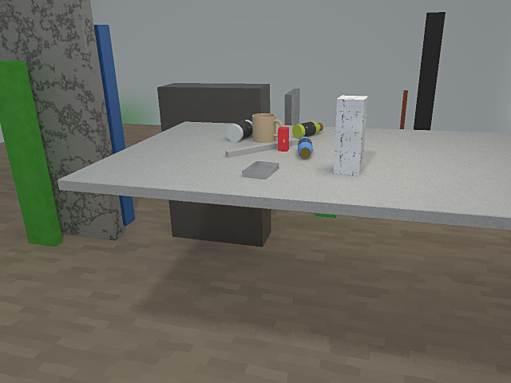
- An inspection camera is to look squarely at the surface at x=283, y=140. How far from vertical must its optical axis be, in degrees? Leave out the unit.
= 90
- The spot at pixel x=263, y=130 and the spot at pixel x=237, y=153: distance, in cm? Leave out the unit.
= 18.1
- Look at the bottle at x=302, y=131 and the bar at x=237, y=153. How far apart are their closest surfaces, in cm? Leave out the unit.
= 5.7
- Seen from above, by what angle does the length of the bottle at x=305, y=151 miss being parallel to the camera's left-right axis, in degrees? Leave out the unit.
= 84
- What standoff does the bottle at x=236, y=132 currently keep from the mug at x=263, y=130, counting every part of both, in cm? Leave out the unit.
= 1.2
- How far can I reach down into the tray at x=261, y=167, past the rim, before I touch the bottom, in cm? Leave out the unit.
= 1.0
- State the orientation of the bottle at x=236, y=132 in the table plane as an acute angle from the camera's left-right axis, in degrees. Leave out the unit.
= 60
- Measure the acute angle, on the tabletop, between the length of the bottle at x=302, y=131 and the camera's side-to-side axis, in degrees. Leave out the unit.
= 38
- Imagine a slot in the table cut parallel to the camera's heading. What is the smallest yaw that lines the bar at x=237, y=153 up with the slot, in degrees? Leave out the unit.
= 58
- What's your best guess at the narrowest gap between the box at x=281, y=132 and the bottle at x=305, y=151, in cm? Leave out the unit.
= 2.9
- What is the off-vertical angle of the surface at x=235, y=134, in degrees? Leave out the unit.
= 0
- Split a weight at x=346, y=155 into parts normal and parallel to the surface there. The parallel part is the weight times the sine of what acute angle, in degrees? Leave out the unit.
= 90
